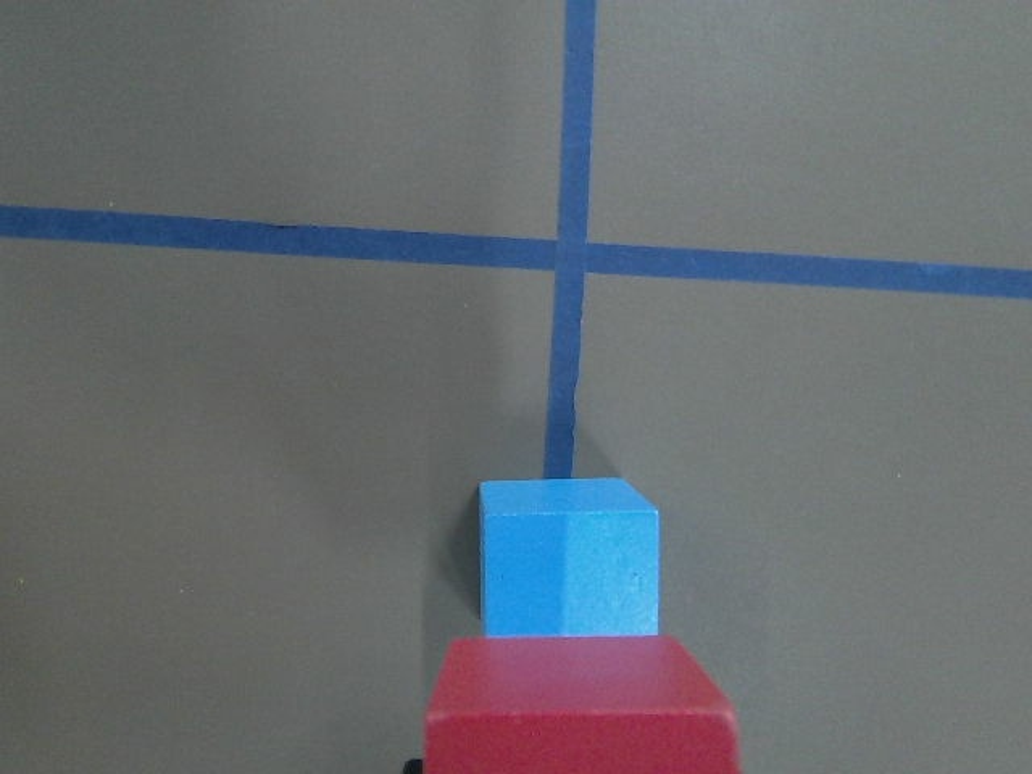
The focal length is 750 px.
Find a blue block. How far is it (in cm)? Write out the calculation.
Location: (568, 544)
Edges: (482, 557), (658, 557)
Size in pixels = 658 − 482 = 176 px
True size ≈ 4.8 cm
Distance = focal length × true size / size in pixels = 750 × 4.8 / 176 = 20.5 cm
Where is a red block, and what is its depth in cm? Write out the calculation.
Location: (521, 705)
Edges: (429, 705), (731, 705)
Size in pixels = 731 − 429 = 302 px
True size ≈ 5.1 cm
Distance = focal length × true size / size in pixels = 750 × 5.1 / 302 = 12.7 cm
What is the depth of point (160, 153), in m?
0.234
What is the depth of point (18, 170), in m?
0.232
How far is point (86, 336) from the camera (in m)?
0.238
